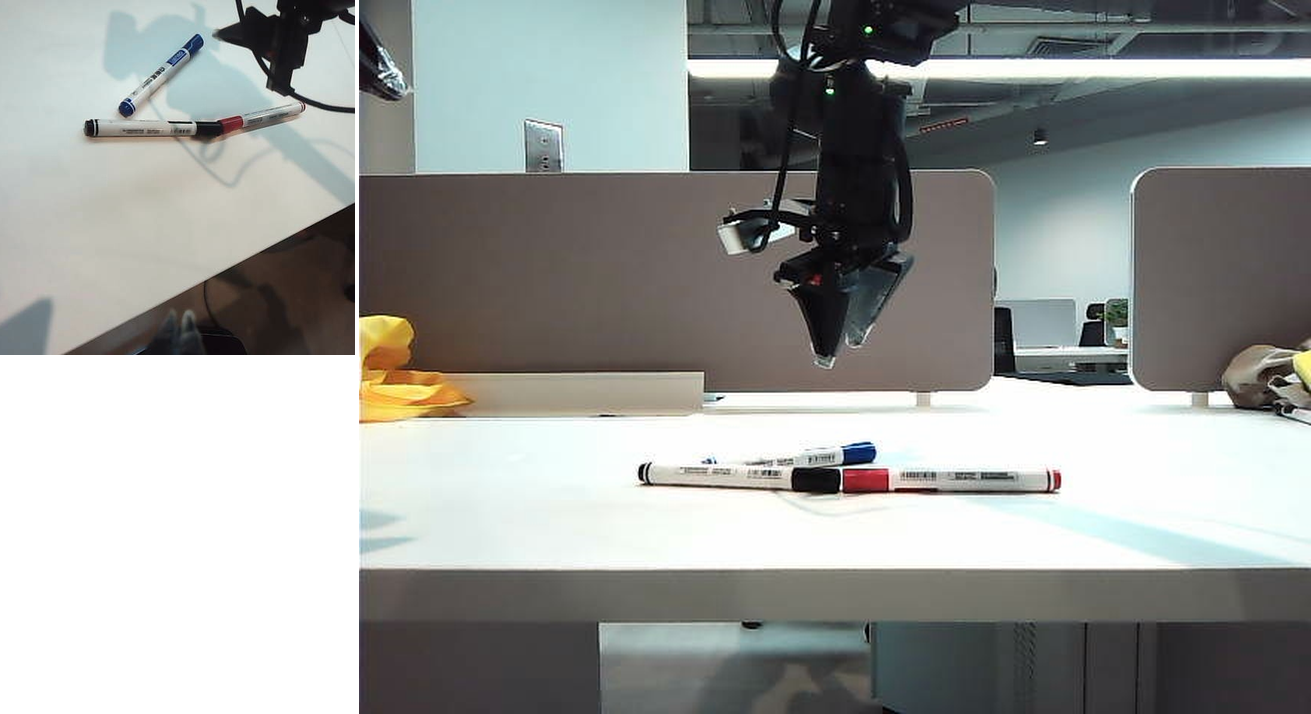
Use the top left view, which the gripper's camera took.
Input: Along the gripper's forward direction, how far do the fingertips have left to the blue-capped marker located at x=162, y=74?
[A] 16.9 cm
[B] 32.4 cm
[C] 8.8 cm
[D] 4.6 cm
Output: [B]
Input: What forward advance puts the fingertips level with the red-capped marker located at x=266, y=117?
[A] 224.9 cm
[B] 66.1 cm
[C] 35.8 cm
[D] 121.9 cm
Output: [C]
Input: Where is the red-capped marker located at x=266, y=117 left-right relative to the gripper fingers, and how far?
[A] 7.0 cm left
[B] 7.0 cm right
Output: [B]
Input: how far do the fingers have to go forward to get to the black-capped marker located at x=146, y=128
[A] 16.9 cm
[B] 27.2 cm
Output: [B]
